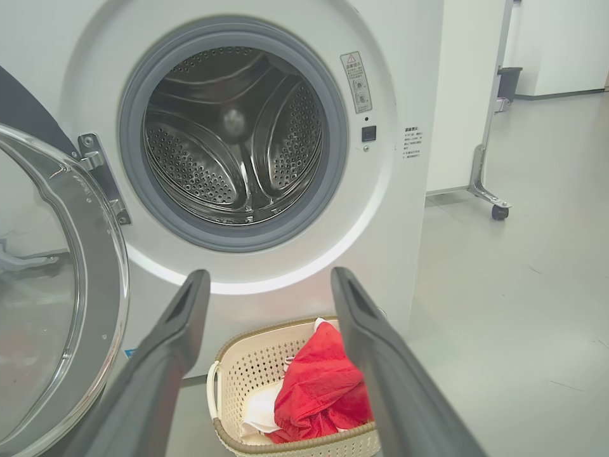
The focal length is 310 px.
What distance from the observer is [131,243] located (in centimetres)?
43.9

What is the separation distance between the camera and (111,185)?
15.72 inches

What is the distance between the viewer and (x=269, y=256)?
50.3cm

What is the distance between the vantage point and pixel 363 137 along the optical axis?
445 mm

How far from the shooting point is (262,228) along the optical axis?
1.563ft

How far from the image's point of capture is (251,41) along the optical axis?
37.8cm

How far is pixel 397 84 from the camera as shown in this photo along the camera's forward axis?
16.10 inches

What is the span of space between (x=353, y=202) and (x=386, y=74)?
0.174m

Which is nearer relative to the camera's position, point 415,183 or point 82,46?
point 82,46

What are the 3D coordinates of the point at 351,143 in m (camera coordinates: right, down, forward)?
(0.064, -0.119, 0.451)

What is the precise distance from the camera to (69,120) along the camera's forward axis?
35.6cm

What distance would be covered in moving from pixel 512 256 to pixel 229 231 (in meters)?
1.034

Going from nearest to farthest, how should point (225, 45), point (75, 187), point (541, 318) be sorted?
point (75, 187) < point (225, 45) < point (541, 318)

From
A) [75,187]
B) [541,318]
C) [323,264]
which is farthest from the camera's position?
[541,318]

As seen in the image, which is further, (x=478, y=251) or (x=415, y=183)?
(x=478, y=251)

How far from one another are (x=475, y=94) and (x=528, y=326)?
0.725 meters

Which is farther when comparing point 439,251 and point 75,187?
point 439,251

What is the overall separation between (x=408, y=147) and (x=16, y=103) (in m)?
0.455

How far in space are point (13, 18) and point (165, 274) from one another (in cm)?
36.6

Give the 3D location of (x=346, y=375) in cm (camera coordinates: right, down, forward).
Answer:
(5.8, 20.7, 43.4)

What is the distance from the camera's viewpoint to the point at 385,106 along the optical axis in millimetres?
425

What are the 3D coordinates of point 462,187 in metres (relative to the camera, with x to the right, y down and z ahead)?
(0.591, -0.153, 1.240)

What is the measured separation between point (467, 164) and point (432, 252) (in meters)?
0.376
